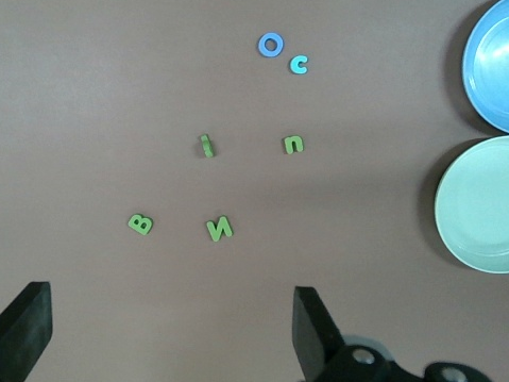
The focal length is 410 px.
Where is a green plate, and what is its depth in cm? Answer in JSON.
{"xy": [485, 209], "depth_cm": 59.9}
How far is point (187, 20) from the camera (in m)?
0.576
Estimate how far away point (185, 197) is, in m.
0.606
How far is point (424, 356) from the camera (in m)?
0.633
